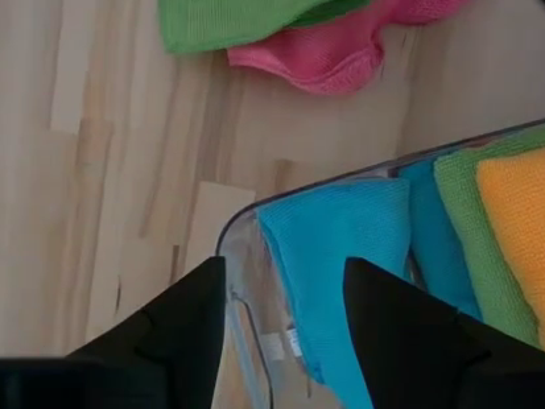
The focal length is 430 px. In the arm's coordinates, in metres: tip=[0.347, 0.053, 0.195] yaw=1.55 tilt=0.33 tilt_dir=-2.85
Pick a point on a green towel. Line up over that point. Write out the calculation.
Green towel: at (228, 4)
Spot straight below the gripper: (297, 230)
Error right in the image: about -0.043 m
Error up in the image: about 0.141 m
Image right, in the arm's axes = (cos(yaw), sin(yaw)) = (cos(1.55), sin(1.55)) = (0.021, 1.000)
Image up, in the arm's axes = (-sin(yaw), cos(yaw)) = (-1.000, 0.021)
Move = error right * image right + error up * image up = -0.043 * (0.021, 1.000) + 0.141 * (-1.000, 0.021) = (-0.142, -0.040) m
Goal = tip + move = (0.347, 0.053) + (-0.142, -0.040) = (0.205, 0.013) m
Length of the move = sqrt((-0.142)^2 + (-0.040)^2) = 0.148 m
Lined up already (within 0.02 m)? 0.148 >= 0.02, so no
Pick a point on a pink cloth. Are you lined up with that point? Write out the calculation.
Pink cloth: at (325, 56)
Spot straight below the gripper: (297, 230)
Error right in the image: about 0.017 m
Error up in the image: about 0.105 m
Image right, in the arm's axes = (cos(yaw), sin(yaw)) = (cos(1.55), sin(1.55)) = (0.021, 1.000)
Image up, in the arm's axes = (-sin(yaw), cos(yaw)) = (-1.000, 0.021)
Move = error right * image right + error up * image up = 0.017 * (0.021, 1.000) + 0.105 * (-1.000, 0.021) = (-0.105, 0.019) m
Goal = tip + move = (0.347, 0.053) + (-0.105, 0.019) = (0.242, 0.072) m
Length of the move = sqrt((-0.105)^2 + 0.019^2) = 0.107 m
Lined up (within 0.02 m)? 0.107 >= 0.02, so no
